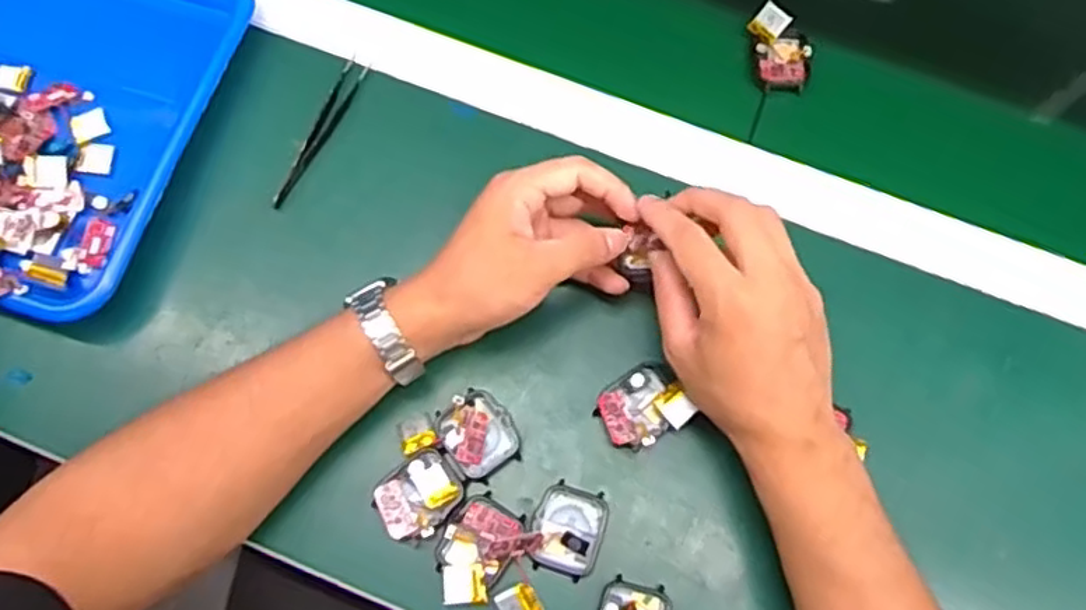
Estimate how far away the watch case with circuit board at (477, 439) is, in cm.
45.4
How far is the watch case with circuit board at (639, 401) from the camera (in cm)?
45.8
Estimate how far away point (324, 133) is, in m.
0.507
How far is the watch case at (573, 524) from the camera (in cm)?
44.0
